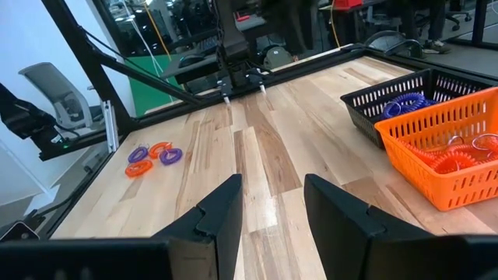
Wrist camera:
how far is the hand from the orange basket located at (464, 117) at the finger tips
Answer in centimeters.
About 31.7 centimeters
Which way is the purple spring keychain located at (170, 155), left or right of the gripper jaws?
Left
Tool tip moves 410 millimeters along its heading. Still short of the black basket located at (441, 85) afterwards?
No
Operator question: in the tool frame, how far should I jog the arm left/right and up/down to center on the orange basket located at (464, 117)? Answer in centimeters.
Right 24.5 centimeters / down 2.4 centimeters
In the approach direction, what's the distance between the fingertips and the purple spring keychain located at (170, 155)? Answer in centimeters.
About 37.5 centimeters
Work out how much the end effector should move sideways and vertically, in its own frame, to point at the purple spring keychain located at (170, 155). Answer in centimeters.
Left 18.1 centimeters / down 15.3 centimeters
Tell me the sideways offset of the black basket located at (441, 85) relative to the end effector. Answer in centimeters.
Right 27.4 centimeters
